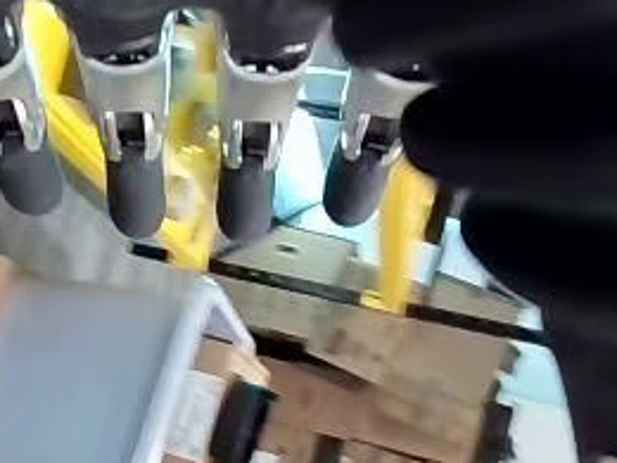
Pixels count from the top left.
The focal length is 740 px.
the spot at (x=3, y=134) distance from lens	5.8 inches.
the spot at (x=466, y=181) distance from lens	2.7 inches.
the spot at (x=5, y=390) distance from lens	35.0 inches.
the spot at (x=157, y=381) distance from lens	33.8 inches.
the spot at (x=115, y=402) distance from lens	33.9 inches.
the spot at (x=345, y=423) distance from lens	96.9 inches.
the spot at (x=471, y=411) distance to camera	83.4 inches.
